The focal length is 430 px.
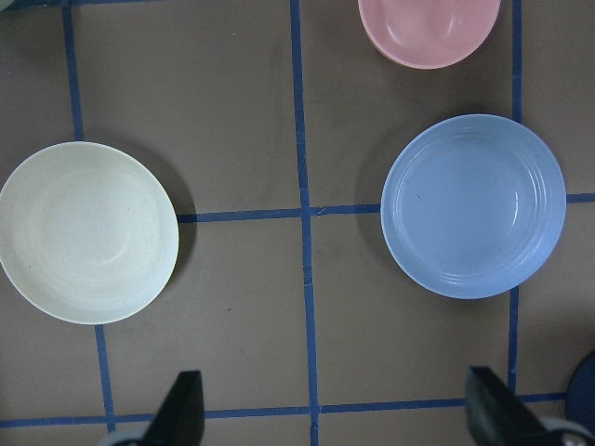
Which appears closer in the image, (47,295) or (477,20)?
(477,20)

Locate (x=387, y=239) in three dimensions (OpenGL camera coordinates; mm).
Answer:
(96, -16, -468)

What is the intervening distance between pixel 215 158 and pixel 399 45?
23.2 cm

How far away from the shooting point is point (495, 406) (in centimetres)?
12.4

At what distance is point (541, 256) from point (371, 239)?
0.619ft

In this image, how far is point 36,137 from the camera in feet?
1.571

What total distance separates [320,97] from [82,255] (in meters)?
0.320

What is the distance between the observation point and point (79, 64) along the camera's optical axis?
0.467m

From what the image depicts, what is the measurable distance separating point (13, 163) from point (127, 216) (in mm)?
143

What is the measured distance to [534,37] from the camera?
46.6 centimetres

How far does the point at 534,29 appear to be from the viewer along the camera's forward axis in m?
0.464

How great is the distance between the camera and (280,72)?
46.9cm

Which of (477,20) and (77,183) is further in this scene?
(77,183)

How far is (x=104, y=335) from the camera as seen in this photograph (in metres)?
0.507

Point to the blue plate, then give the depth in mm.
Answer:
[473, 205], 486 mm

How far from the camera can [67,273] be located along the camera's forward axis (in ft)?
1.601

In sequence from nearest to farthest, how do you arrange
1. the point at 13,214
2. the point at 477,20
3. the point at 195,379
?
the point at 195,379 → the point at 477,20 → the point at 13,214

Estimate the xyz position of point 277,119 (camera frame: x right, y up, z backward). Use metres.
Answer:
(-0.023, 0.116, -0.476)
